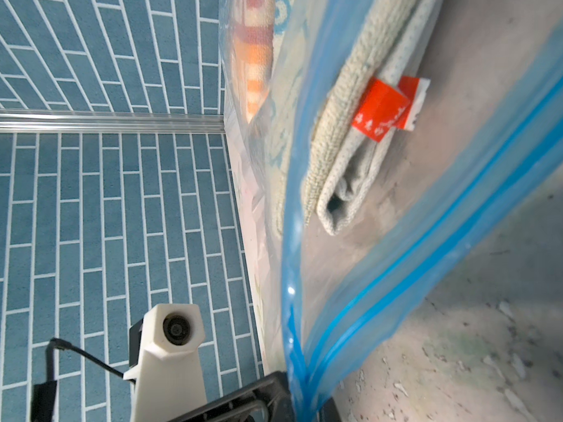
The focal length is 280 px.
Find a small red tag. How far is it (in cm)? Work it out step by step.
Location: (383, 106)
Edges: (362, 100), (397, 122)
Size in the image = √((397 - 362)² + (122 - 100)²) = 41 px
Physical size ≈ 1.4 cm
Depth = focal length × physical size / size in the image = 280 × 1.4 / 41 = 9.6 cm
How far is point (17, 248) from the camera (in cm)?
56.1
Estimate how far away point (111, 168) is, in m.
0.659
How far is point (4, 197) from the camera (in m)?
0.581
